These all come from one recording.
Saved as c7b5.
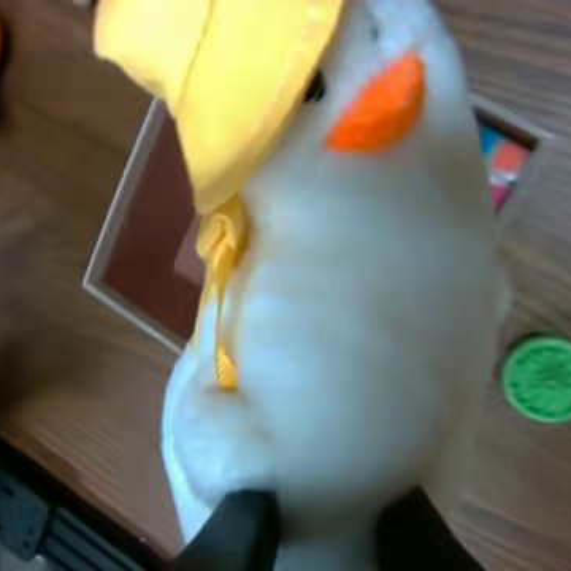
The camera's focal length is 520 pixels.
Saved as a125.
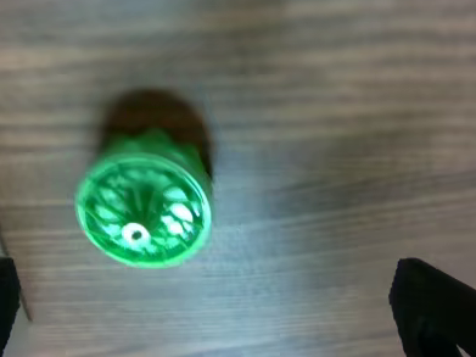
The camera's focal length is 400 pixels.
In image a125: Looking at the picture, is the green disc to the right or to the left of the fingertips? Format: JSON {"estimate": "left"}
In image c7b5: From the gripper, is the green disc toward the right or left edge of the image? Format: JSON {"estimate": "right"}
